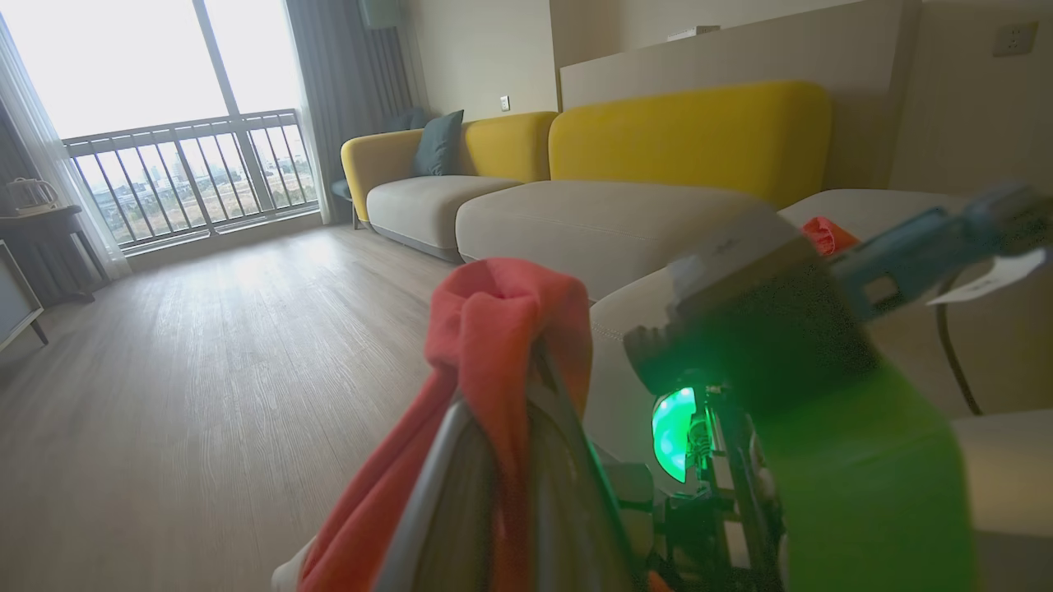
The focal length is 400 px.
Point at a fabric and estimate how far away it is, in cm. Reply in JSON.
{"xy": [736, 138], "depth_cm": 123.8}
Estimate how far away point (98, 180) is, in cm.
257.1
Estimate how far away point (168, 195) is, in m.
2.826
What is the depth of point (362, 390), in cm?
113.2
